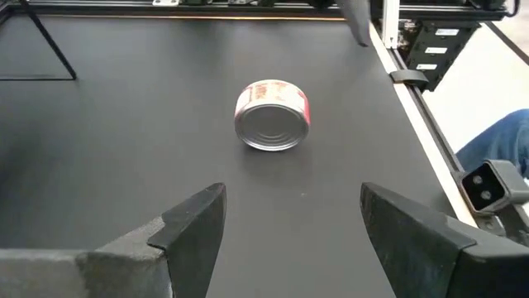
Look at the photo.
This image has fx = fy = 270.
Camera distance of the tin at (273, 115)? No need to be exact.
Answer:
Approximately 29 centimeters.
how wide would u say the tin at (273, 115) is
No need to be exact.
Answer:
Approximately 8 centimeters.
